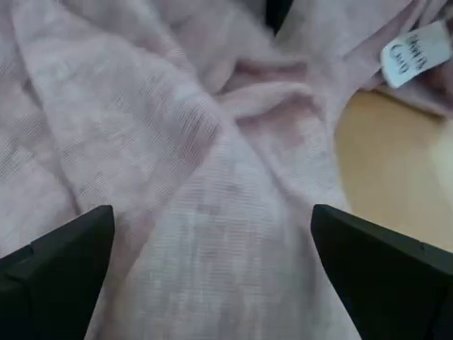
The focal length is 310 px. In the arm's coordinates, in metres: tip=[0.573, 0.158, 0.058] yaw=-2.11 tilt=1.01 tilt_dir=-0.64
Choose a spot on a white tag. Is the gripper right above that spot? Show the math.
White tag: pixel (421, 48)
Where the gripper would land: (191, 263)
Gap right in the image: about 0.183 m
Gap up in the image: about 0.175 m
Image right, in the arm's axes = (cos(yaw), sin(yaw)) = (cos(-2.11), sin(-2.11)) = (-0.513, -0.858)
Image up, in the arm's axes = (-sin(yaw), cos(yaw)) = (0.858, -0.513)
Move = gap right * image right + gap up * image up = 0.183 * (-0.513, -0.858) + 0.175 * (0.858, -0.513) = (0.056, -0.247) m
Target = tip + move = (0.573, 0.158) + (0.056, -0.247) = (0.629, -0.089) m
Length of the move = sqrt(0.056^2 + (-0.247)^2) = 0.253 m
Lined up (within 0.02 m)? 0.253 >= 0.02, so no
